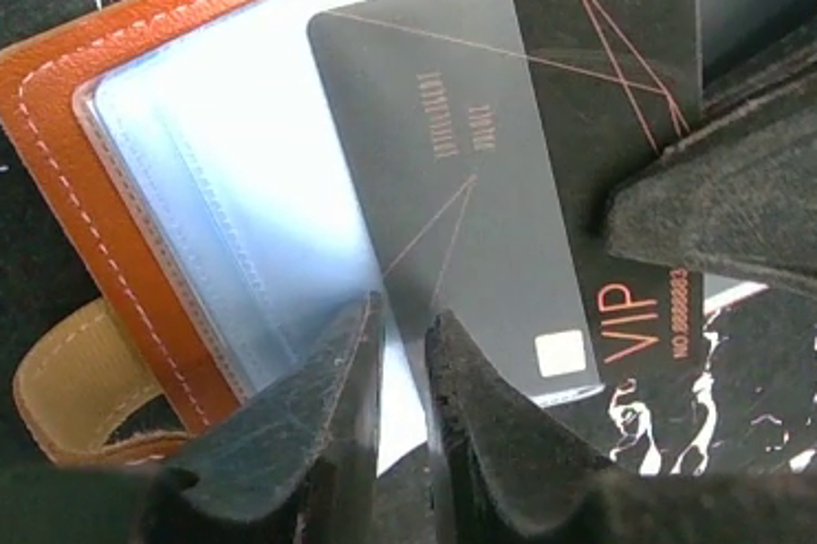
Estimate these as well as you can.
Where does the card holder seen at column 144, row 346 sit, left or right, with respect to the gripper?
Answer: left
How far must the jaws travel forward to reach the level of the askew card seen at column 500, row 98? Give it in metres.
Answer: 0.017
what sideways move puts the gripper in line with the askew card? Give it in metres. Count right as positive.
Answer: +0.016
